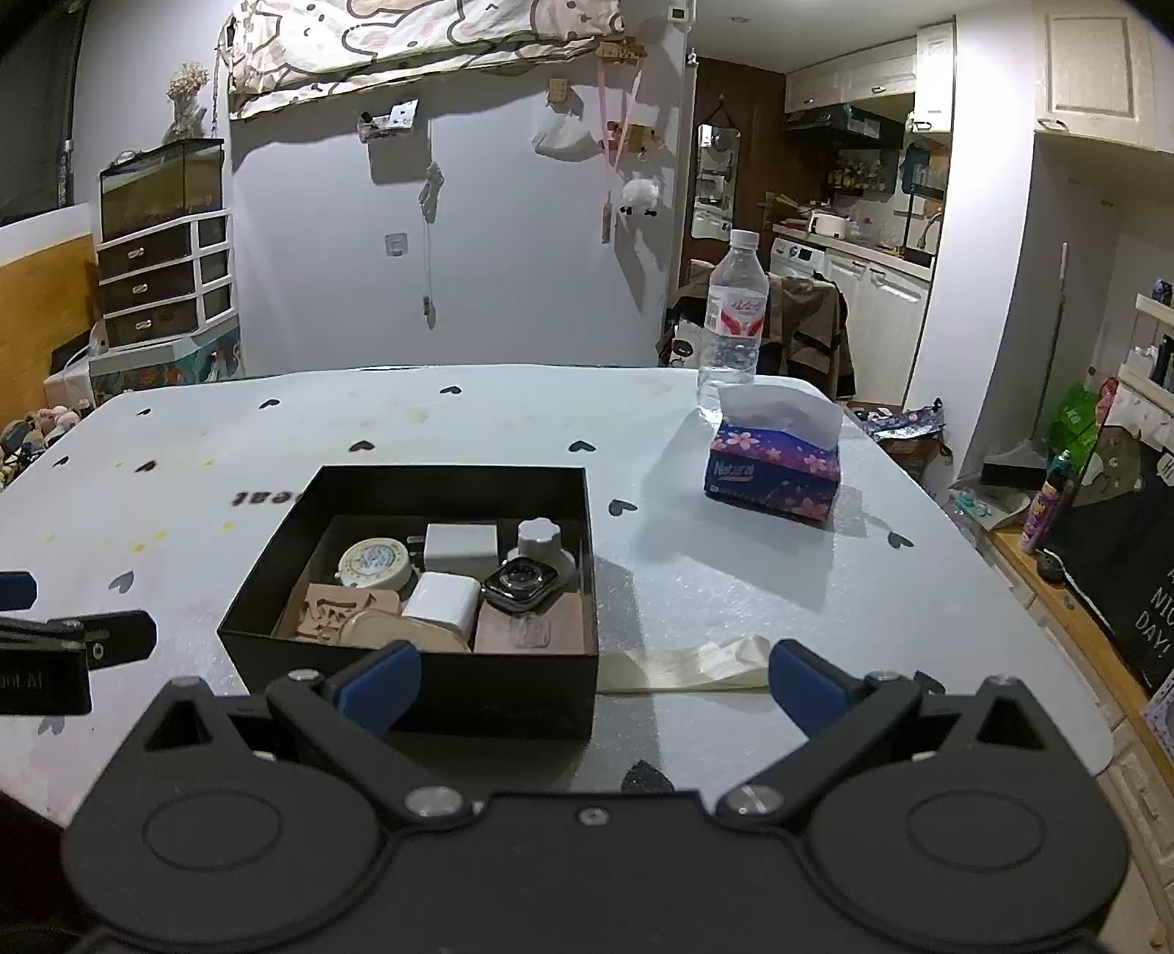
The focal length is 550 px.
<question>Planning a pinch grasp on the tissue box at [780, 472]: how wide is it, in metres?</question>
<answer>0.068 metres or so.</answer>
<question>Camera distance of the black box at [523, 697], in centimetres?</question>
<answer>That's 24.6 centimetres.</answer>
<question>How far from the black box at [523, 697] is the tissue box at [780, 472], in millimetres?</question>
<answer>Straight line: 298 millimetres.</answer>
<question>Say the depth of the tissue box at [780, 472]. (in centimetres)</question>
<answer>I'd estimate 44.3 centimetres.</answer>
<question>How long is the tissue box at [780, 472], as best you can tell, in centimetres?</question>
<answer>Around 11.3 centimetres, longest side.</answer>
